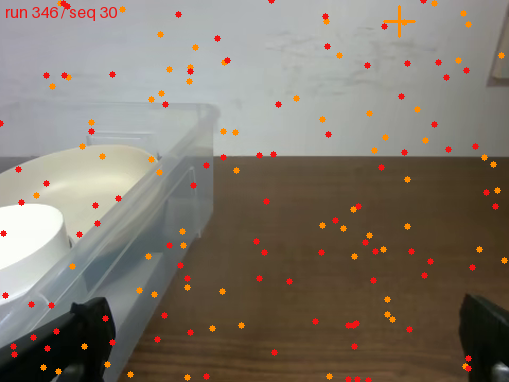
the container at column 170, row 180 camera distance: 28.9 centimeters.
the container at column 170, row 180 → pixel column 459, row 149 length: 53.9 centimeters.
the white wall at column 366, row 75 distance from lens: 54.6 centimeters.
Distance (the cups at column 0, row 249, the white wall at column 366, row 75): 51.8 centimeters.
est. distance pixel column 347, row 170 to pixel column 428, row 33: 24.3 centimeters.
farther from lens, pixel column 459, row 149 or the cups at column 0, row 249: Pixel column 459, row 149.
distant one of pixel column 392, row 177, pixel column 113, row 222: Pixel column 392, row 177.
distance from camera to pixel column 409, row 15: 49.7 centimeters.
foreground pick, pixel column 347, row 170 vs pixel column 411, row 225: Pixel column 411, row 225.
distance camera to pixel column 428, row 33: 50.6 centimeters.
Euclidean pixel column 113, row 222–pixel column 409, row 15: 51.1 centimeters.
